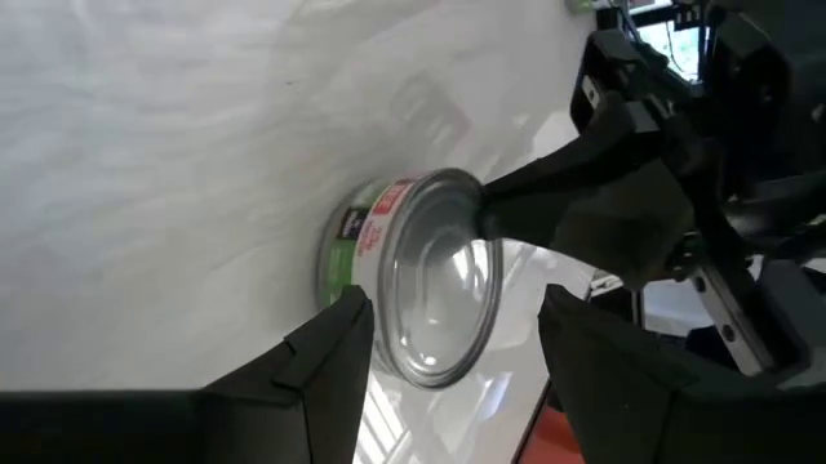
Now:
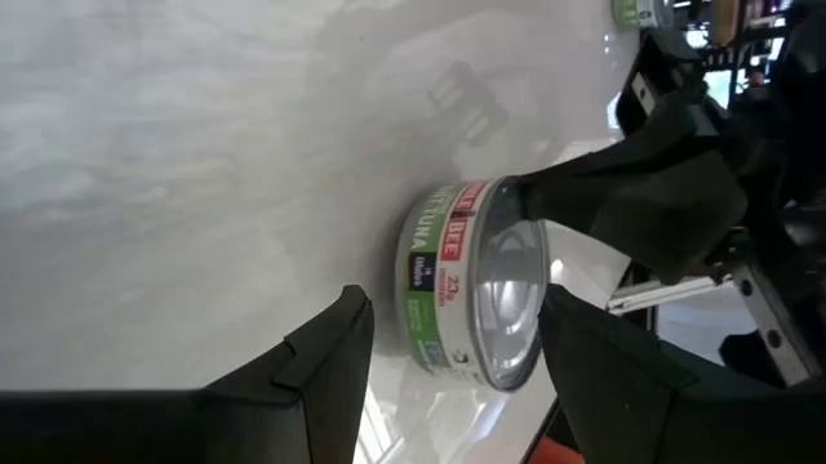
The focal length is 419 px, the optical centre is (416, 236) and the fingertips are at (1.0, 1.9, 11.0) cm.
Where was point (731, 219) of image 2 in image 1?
[682, 227]
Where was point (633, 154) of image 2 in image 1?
[584, 150]
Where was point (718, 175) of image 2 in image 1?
[662, 188]
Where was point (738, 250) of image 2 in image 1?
[693, 255]
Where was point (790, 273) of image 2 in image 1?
[740, 269]
